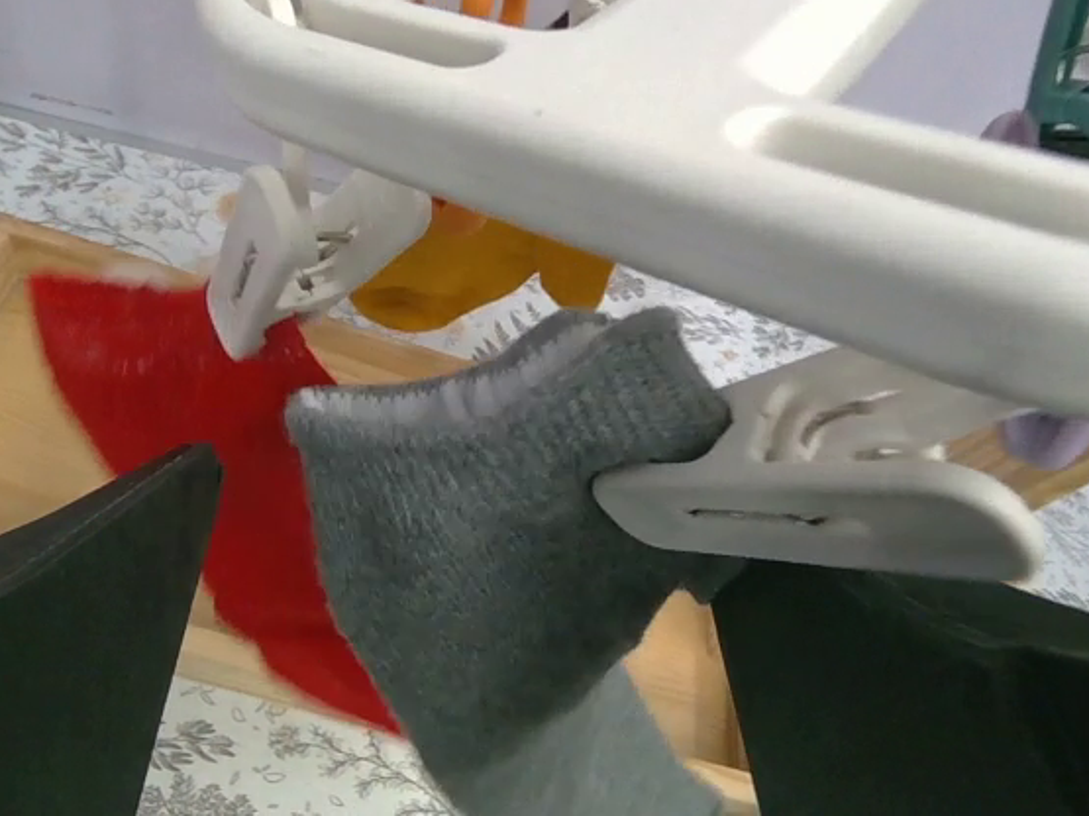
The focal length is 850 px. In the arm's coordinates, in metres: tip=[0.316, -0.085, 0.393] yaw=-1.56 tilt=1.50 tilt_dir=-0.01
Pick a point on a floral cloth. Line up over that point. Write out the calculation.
Floral cloth: at (252, 758)
Going straight down, the gripper lands at: (277, 797)
Offset right in the picture ≈ -0.017 m
Offset up in the picture ≈ 0.019 m
Picture right, in the arm's axes = (cos(yaw), sin(yaw)) = (cos(-1.56), sin(-1.56)) = (0.011, -1.000)
Picture up, in the arm's axes = (-sin(yaw), cos(yaw)) = (1.000, 0.011)
Move = offset right · picture right + offset up · picture up = -0.017 · (0.011, -1.000) + 0.019 · (1.000, 0.011) = (0.019, 0.017) m
New position = tip + move = (0.316, -0.085) + (0.019, 0.017) = (0.335, -0.068) m
Distance to move = √(0.019² + 0.017²) = 0.025 m
Lined up to begin with (within 0.02 m)? 0.025 ≥ 0.02, so no
